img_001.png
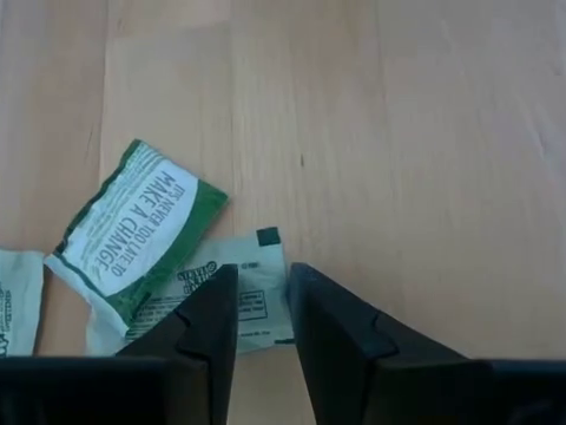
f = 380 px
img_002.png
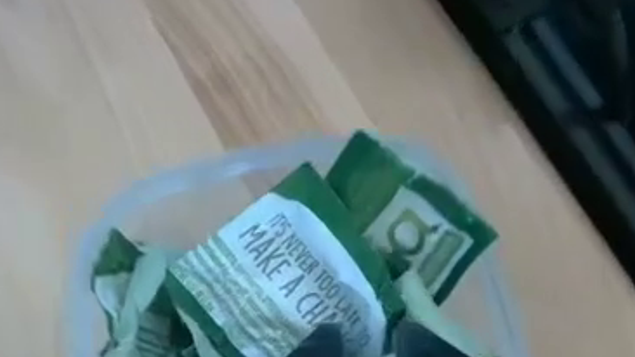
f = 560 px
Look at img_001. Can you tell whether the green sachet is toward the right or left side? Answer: Left.
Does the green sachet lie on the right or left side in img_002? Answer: Right.
